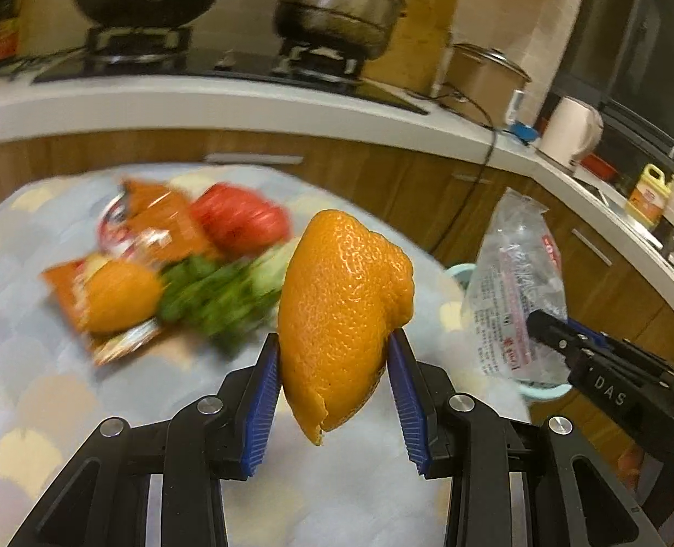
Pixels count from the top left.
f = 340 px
Question: Looking at this photo, what's the depth of the steel steamer pot? Roughly is fine. Spell it out.
Answer: Five hundred nine millimetres

Question: Estimate depth: the orange snack wrapper at (147, 223). Roughly is fine. Spell it out.
Answer: Two hundred twenty-two millimetres

Question: What distance separates the red bag at (240, 218) from point (338, 1)? Roughly is fine. Spell it out.
Answer: Five hundred fifty millimetres

Question: Work out how far point (486, 222) is from the camera's viewpoint. Roughly is fine. Spell it out.
Answer: Eight hundred seventy millimetres

Question: Find a black wok and give the pixel.
Answer: (147, 0)

